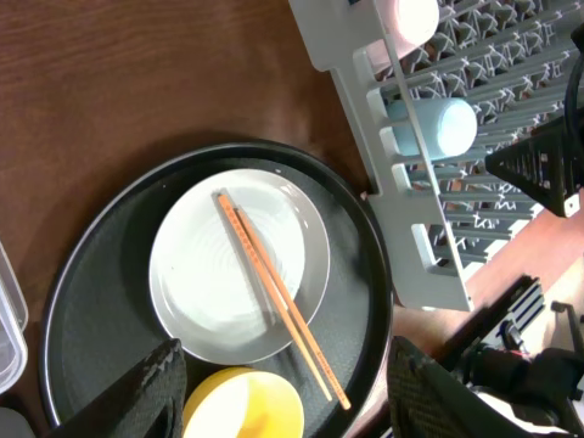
the depth at the grey plate near 191,274? No need to be exact.
366 millimetres

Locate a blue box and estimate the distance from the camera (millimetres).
Blue box not visible

Guess how far pixel 437,135 is from the lens. No need to be exact.
387 millimetres

At what distance from the camera does pixel 152,214 appear? No need to be exact.
348 millimetres

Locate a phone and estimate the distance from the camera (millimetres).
Not in this picture

Need to know the nearer one: pixel 27,79 or the yellow bowl.
Pixel 27,79

